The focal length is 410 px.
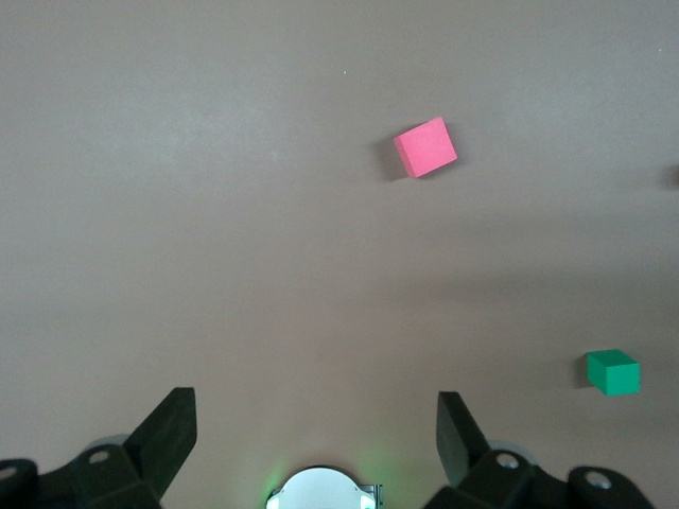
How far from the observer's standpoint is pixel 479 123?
584 mm

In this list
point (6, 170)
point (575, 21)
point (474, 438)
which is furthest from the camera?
point (6, 170)

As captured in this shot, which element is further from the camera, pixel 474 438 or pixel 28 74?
pixel 28 74

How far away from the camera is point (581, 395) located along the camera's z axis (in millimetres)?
677

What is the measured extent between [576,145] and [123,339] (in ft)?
2.47

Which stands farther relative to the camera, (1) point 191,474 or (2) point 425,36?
(1) point 191,474

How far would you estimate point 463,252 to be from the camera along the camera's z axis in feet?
2.05

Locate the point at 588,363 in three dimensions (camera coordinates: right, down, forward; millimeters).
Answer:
(399, 169, 663)

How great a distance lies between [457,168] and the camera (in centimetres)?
59.8

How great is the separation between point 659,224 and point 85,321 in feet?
2.96

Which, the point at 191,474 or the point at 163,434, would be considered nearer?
the point at 163,434

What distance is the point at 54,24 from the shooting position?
1.826ft

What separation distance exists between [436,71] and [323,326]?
409mm

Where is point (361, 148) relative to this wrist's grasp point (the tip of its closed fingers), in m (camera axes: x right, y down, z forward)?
(0.037, -0.221, 0.427)

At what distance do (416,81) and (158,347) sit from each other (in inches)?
22.28

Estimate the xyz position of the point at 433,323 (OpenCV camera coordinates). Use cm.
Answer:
(14.3, 10.3, 65.0)

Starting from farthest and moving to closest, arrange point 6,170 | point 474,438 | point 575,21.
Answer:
1. point 6,170
2. point 575,21
3. point 474,438

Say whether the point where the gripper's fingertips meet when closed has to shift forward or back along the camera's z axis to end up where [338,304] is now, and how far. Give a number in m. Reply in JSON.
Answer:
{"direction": "forward", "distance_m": 0.479}

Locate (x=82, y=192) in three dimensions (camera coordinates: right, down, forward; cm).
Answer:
(-38.7, -9.9, 60.6)

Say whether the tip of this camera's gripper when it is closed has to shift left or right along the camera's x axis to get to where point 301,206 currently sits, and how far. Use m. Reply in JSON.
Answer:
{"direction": "left", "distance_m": 0.050}

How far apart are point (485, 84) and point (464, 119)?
54mm

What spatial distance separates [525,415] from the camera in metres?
0.69

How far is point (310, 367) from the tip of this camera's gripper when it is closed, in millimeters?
516

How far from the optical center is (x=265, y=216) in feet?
2.01

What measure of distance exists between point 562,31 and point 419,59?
19.8 centimetres

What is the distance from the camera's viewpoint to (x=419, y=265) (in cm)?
62.9

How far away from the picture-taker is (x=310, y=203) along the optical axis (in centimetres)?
60.9
